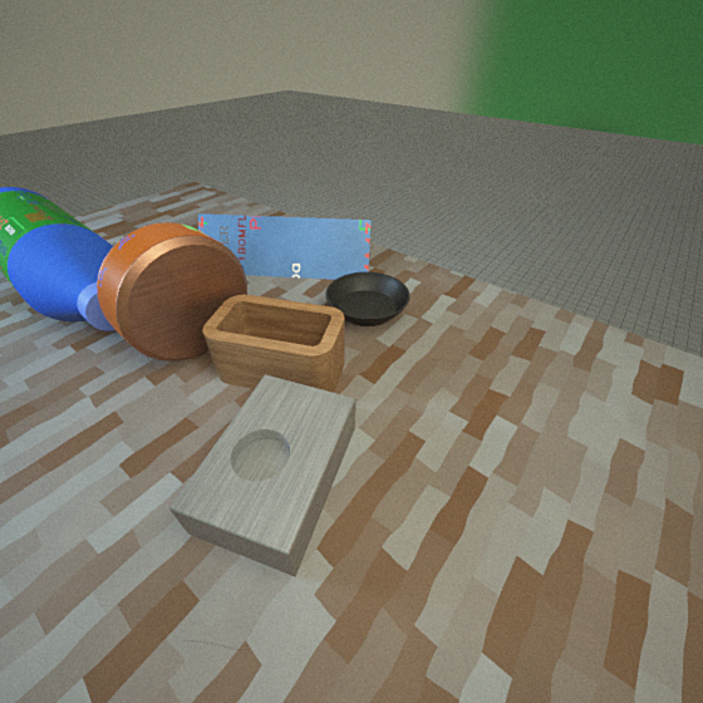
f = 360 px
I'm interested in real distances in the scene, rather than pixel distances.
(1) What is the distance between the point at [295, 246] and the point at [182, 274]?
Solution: Approx. 0.136 metres
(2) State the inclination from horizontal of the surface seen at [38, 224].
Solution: Approx. 1 degree
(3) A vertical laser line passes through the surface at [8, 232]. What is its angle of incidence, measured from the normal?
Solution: Approx. 32 degrees
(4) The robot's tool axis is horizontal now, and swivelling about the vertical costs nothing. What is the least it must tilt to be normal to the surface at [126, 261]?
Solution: Approx. 57 degrees
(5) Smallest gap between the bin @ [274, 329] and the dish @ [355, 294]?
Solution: Approx. 0.022 metres
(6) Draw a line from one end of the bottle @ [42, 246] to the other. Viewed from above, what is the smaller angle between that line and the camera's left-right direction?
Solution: Approx. 41 degrees
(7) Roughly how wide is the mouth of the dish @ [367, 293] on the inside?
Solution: Approx. 0.063 metres
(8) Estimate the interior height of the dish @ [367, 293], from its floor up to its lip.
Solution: Approx. 0.012 metres
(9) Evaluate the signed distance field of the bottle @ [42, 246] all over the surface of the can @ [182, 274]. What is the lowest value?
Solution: Approx. 0.011 metres
